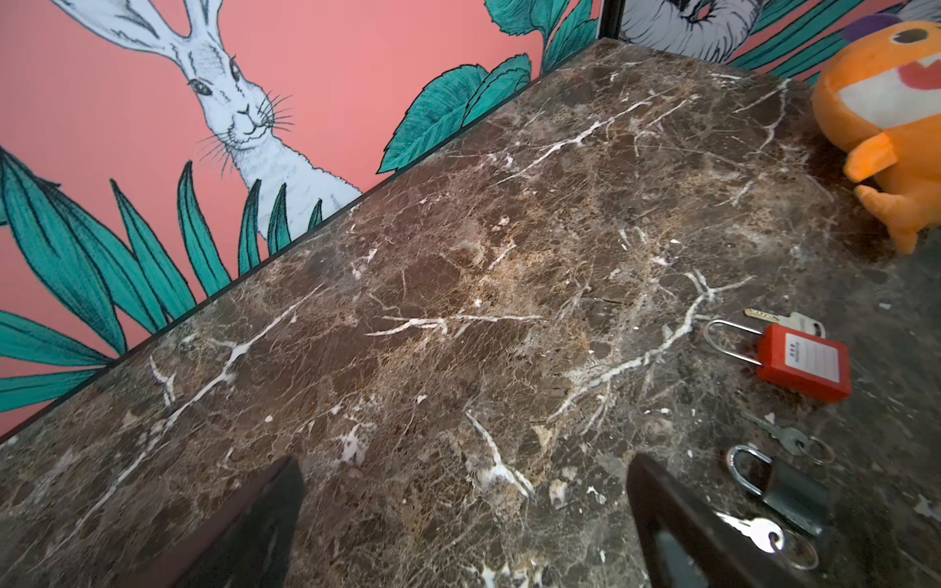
Q: Robot, is the key located at <799, 321> under 50 cm from your finger tips? Return a boolean.
A: true
Q: Does the red padlock located at <802, 362> lie closer than 64 cm to the tips of the claw? Return a boolean.
A: true
Q: If the gripper moves 10 cm in the direction it points, is it still short of the small black padlock located at <795, 495>, or not? Return a boolean.
A: false
Q: You're looking through the wrist camera. How would you move to aim straight at the small black padlock located at <795, 495>?
A: 20.9 cm right, 11.3 cm down
